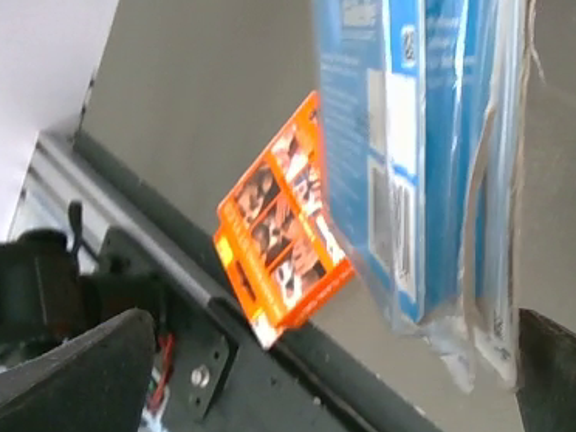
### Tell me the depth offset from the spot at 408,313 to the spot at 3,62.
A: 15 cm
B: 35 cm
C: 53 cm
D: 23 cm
C

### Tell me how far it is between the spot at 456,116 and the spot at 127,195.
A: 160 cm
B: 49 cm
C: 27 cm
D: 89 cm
B

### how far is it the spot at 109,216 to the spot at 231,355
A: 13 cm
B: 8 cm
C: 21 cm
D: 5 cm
C

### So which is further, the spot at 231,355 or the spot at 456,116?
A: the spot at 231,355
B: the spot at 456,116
A

